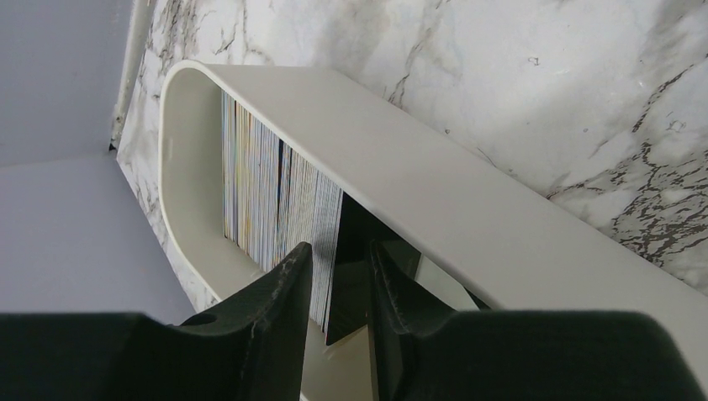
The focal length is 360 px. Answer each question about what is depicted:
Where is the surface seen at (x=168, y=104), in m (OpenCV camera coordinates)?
(-0.078, -0.040, 0.154)

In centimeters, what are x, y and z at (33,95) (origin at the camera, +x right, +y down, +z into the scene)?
(-31.1, -10.2, 35.4)

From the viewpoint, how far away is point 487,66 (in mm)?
145

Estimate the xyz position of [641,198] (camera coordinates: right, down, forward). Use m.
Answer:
(0.100, -0.001, 0.124)

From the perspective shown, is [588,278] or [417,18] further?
[417,18]

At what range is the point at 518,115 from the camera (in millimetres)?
143

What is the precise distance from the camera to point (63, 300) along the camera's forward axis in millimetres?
380

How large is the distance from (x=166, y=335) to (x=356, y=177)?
0.228 ft

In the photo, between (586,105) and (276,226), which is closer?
(586,105)

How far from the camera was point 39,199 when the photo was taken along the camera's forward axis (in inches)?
16.22

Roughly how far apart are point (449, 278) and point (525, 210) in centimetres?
6.4

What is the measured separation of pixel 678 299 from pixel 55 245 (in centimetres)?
51.7

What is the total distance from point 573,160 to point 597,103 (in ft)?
0.070

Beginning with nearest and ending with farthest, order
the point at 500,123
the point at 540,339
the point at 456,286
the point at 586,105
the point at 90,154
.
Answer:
the point at 540,339 < the point at 586,105 < the point at 500,123 < the point at 456,286 < the point at 90,154

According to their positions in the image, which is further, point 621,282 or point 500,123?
point 500,123

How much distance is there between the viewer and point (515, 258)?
9.5 centimetres

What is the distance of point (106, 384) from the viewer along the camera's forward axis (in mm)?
31

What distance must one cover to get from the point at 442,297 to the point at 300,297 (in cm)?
9.5

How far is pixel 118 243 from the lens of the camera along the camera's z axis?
436mm

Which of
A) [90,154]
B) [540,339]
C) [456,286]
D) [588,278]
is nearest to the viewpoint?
[540,339]

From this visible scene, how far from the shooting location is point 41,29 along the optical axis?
306 millimetres

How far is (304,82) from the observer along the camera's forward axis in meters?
0.154

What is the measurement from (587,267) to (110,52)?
1.428 feet
